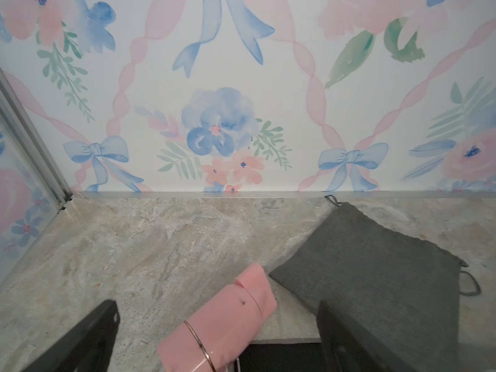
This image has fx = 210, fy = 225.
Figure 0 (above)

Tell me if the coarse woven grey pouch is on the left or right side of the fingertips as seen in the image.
Right
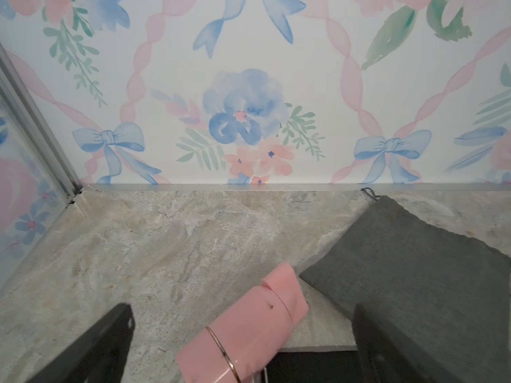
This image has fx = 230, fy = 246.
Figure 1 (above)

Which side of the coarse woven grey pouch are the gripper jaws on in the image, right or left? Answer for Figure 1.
Left
